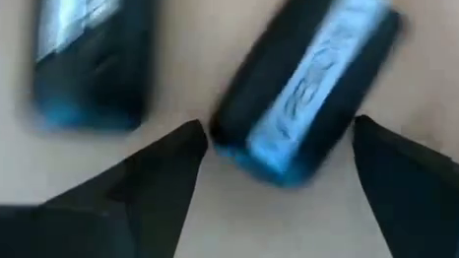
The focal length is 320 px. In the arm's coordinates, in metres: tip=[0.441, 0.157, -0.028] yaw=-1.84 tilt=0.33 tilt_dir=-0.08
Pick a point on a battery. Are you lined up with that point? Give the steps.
Battery: at (315, 102)
Spot straight below the gripper: (281, 137)
Error right in the picture ≈ 0.010 m
Error up in the picture ≈ 0.013 m
Picture right, in the arm's axes = (cos(yaw), sin(yaw)) = (cos(-1.84), sin(-1.84)) = (-0.266, -0.964)
Picture up, in the arm's axes = (-sin(yaw), cos(yaw)) = (0.964, -0.266)
Move = error right · picture right + error up · picture up = 0.010 · (-0.266, -0.964) + 0.013 · (0.964, -0.266) = (0.010, -0.013) m
Goal = tip + move = (0.441, 0.157) + (0.010, -0.013) = (0.451, 0.144) m
Distance to move = √(0.010² + (-0.013)²) = 0.016 m
Lined up (within 0.02 m)? 0.016 < 0.02, so yes
